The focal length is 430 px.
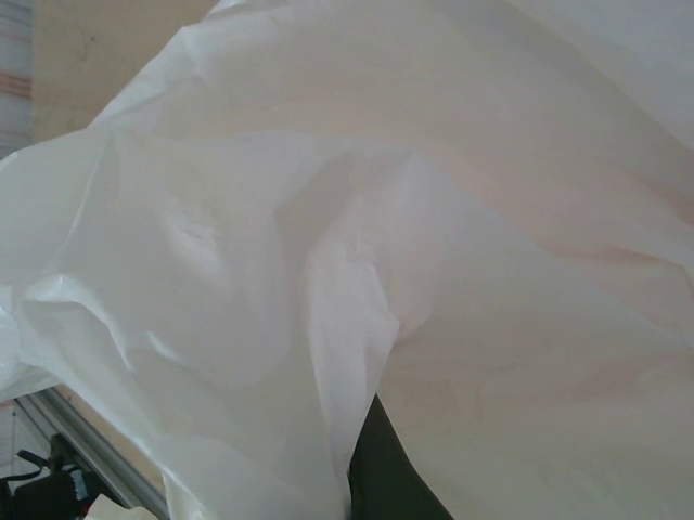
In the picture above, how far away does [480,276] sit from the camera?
207 mm

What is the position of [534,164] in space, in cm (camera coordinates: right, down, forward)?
(8.9, -4.4, 19.9)

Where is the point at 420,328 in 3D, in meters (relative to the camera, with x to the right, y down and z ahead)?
(0.039, 0.037, 0.220)

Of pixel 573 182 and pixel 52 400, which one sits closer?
pixel 573 182

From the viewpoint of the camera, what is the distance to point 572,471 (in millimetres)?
186

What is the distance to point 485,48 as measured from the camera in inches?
8.22

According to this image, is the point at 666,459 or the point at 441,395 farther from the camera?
the point at 441,395

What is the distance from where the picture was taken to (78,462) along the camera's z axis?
530 millimetres

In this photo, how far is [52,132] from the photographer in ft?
1.888

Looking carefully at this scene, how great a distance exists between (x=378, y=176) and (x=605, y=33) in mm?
112

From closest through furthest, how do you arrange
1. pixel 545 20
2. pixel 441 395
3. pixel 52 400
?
pixel 545 20 → pixel 441 395 → pixel 52 400

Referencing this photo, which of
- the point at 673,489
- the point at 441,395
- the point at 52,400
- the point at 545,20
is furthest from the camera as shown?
the point at 52,400

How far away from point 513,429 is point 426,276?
0.083 metres

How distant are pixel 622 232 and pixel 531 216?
0.121 ft

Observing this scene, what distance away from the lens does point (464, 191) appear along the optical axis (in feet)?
0.682

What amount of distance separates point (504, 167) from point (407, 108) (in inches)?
2.46

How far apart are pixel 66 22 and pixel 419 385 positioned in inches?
24.13

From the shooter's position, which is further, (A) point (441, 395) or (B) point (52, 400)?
(B) point (52, 400)

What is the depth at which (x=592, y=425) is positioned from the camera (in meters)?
0.184

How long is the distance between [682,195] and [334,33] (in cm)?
19.0

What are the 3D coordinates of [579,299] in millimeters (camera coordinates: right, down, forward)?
(103, 18, 185)

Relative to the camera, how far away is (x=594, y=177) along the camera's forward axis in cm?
18.8

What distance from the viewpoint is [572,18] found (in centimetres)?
18.4
